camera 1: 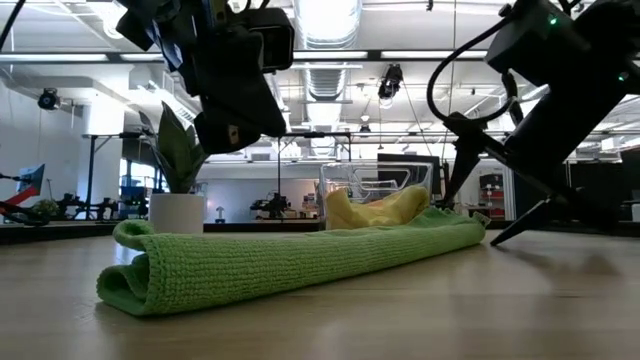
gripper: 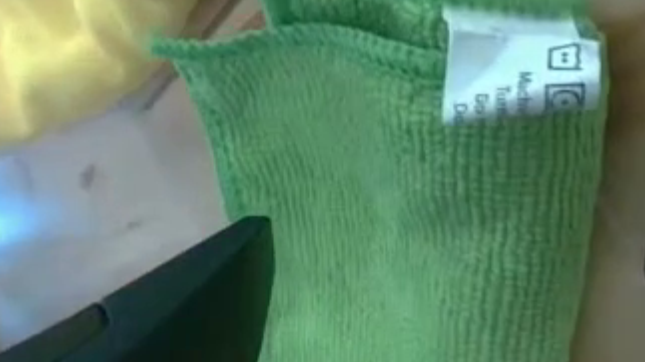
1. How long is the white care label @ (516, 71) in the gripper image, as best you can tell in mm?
Approx. 24 millimeters
